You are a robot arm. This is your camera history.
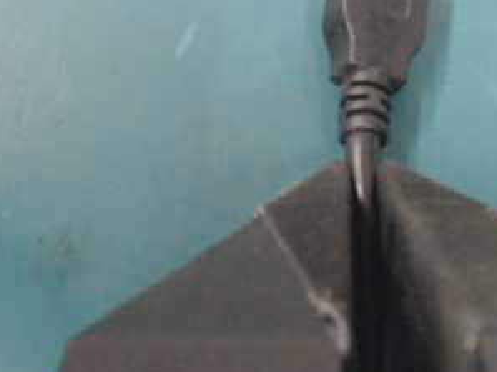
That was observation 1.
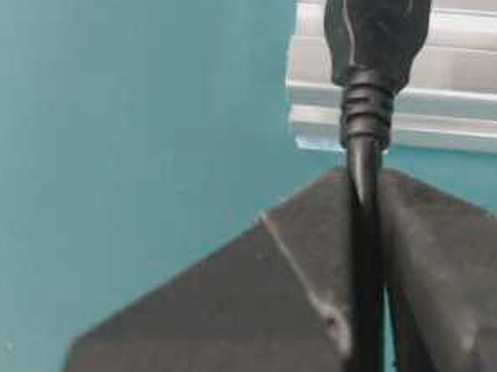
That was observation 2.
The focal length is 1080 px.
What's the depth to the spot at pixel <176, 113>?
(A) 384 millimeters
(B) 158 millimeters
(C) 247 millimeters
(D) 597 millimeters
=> (C)
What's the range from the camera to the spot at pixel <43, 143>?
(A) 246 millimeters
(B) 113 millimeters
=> (A)
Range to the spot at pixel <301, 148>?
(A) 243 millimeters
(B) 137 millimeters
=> (A)
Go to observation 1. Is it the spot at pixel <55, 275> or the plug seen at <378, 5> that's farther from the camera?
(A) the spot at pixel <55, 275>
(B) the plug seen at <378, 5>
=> (B)
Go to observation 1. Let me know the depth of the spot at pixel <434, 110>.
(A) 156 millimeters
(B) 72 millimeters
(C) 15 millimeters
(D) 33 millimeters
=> (A)
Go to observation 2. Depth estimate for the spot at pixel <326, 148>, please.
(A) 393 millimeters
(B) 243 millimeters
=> (B)
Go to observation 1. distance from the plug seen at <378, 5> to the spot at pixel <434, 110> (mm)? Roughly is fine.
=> 18 millimeters
